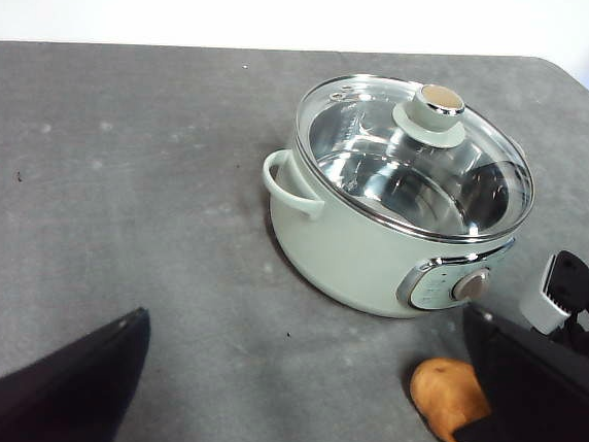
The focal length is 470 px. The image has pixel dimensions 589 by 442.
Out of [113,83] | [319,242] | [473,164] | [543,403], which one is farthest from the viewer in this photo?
[113,83]

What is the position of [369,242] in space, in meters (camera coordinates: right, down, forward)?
(0.062, 0.018, 0.387)

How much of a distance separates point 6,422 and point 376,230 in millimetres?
321

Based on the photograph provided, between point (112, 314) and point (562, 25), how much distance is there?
3.601ft

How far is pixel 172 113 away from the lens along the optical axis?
0.62 m

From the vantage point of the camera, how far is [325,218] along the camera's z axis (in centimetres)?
40.0

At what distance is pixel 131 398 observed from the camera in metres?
0.12

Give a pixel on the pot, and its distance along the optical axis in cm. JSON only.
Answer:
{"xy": [361, 250], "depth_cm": 39.6}

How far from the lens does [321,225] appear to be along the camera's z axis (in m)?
0.41

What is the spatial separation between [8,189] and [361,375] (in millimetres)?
395

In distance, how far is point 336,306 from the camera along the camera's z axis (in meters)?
0.47

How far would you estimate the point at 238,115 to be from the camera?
65.4cm

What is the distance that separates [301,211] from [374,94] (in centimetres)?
17.8

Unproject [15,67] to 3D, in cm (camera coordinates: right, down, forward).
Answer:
(-35.7, -19.7, 61.5)

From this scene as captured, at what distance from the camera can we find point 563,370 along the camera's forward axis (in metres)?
0.09

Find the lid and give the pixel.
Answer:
(415, 157)

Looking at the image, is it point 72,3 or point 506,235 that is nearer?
point 506,235

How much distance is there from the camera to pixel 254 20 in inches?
30.27

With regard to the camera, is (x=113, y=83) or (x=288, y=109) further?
(x=288, y=109)
